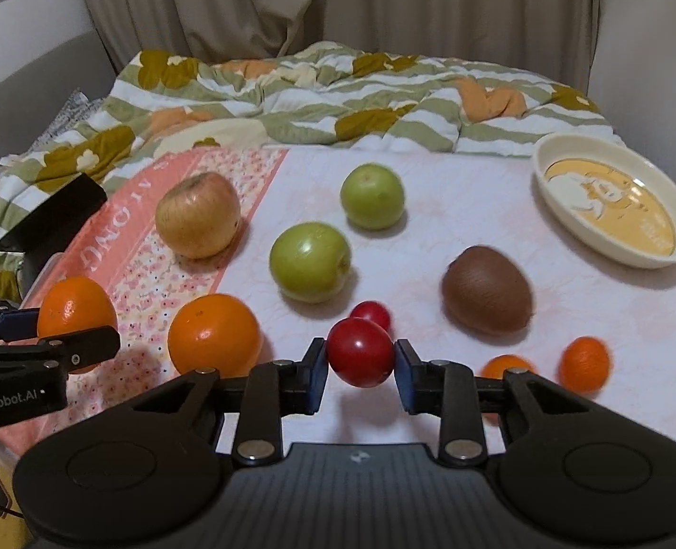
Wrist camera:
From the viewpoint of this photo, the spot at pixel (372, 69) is 1.01 m away.
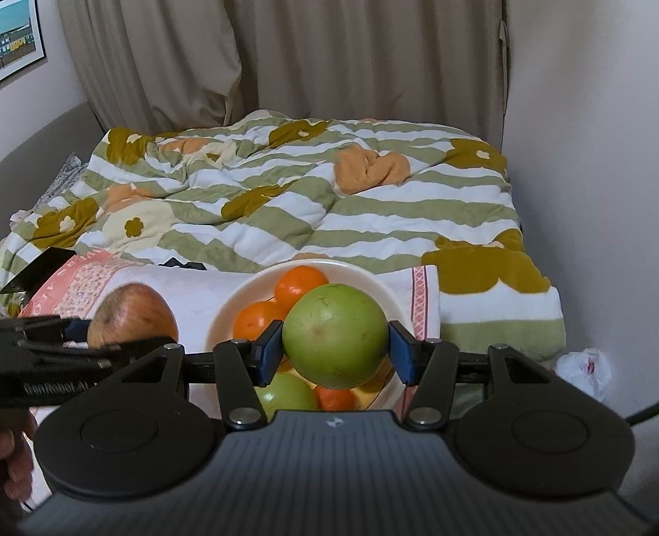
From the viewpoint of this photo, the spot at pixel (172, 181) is 0.94 m away.
